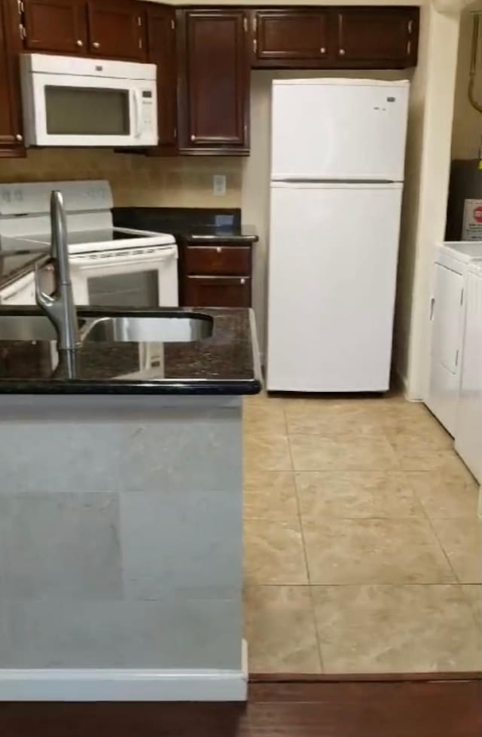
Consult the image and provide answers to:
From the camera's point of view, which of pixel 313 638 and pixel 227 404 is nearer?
pixel 227 404

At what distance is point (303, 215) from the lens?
3.93 metres

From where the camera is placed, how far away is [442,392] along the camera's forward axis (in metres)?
3.73

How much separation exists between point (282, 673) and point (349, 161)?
105 inches

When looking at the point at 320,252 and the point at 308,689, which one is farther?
the point at 320,252

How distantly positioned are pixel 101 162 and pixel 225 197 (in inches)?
30.1

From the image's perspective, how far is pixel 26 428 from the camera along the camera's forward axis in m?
1.69

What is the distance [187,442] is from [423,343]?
8.63 feet

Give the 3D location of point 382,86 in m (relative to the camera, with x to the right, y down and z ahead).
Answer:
(0.71, -1.42, 3.77)

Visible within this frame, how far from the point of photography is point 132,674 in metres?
1.85

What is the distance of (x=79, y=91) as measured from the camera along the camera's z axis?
364 cm

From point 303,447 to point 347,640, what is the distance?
1.45 m

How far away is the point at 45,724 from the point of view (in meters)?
1.82

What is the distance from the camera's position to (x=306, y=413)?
402cm

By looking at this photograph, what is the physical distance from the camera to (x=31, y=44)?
347cm

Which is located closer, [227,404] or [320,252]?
[227,404]

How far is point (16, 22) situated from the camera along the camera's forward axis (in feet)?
11.2

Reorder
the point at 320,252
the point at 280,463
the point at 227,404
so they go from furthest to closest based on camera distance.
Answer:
the point at 320,252 → the point at 280,463 → the point at 227,404

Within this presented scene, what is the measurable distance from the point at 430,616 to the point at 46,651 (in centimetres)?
114

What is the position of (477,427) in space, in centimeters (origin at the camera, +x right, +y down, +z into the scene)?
(99, 25, 315)

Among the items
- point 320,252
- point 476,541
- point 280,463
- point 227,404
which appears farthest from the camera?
point 320,252

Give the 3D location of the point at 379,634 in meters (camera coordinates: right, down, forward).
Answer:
(0.40, 0.77, 2.18)

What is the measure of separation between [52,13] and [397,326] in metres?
2.50
